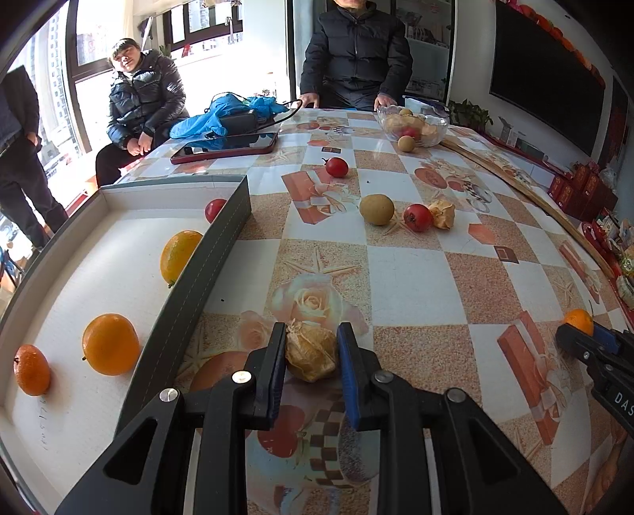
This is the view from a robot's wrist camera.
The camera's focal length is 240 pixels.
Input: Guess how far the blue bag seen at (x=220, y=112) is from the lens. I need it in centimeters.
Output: Around 33.7 cm.
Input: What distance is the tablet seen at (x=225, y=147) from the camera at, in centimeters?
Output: Maybe 30.7 cm.
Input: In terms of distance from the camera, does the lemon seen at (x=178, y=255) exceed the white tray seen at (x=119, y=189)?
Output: No.
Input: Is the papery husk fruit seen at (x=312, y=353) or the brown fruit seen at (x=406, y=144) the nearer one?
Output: I'd say the papery husk fruit.
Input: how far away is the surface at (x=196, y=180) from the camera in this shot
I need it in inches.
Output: Around 7.4 in.
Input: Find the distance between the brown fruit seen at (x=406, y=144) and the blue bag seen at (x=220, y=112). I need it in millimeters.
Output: My estimate is 312 mm.
